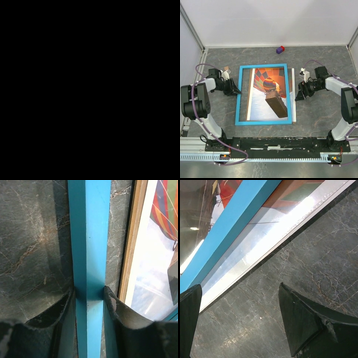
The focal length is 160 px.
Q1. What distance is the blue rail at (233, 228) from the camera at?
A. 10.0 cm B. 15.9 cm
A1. B

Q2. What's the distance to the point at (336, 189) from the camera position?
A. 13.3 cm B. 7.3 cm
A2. A

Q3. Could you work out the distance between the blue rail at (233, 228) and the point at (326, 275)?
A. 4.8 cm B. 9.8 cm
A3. B

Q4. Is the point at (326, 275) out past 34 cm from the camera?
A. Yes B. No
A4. B

